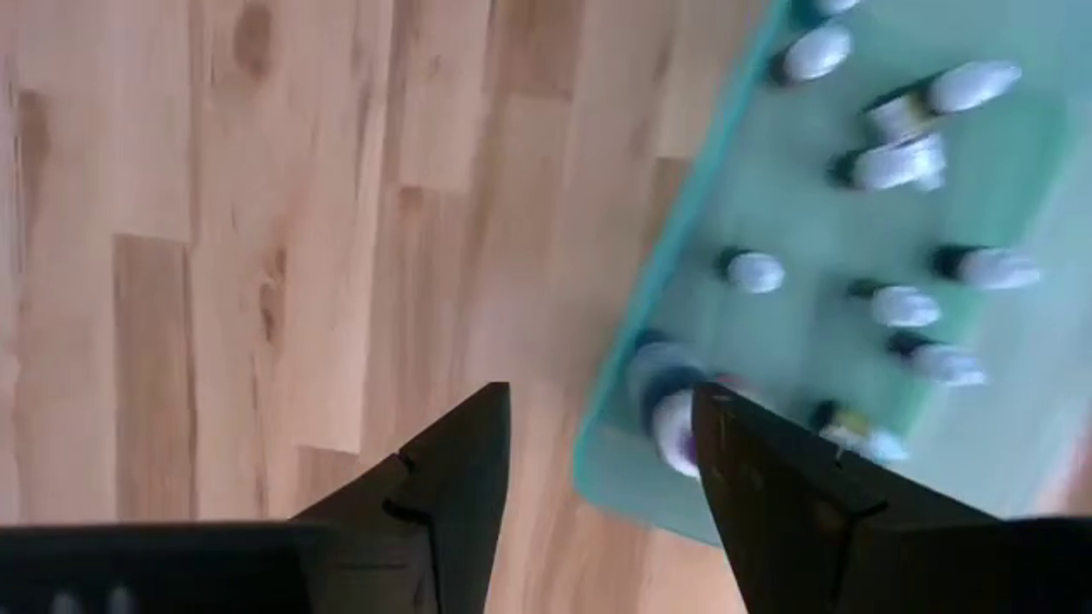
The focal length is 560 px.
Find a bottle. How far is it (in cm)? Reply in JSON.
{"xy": [934, 359], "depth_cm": 26.5}
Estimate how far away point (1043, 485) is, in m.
0.300
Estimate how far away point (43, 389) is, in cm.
29.6
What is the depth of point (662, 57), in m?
0.259
